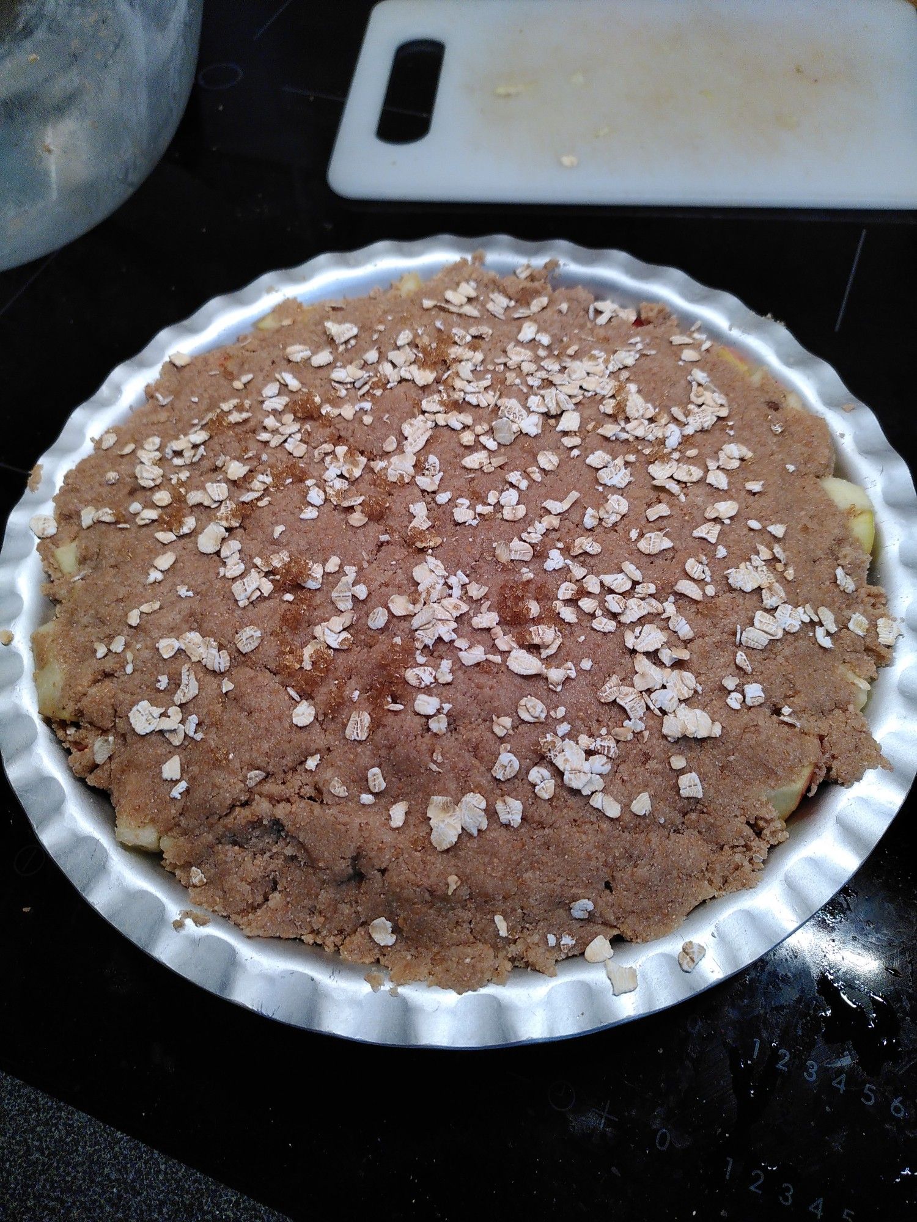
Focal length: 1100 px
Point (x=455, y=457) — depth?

329 millimetres

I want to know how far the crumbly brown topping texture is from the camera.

305 millimetres

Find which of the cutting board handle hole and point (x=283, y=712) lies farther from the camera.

the cutting board handle hole

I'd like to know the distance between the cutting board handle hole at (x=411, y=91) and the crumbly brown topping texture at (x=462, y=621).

319 millimetres

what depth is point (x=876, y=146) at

466 millimetres

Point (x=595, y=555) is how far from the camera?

314 millimetres

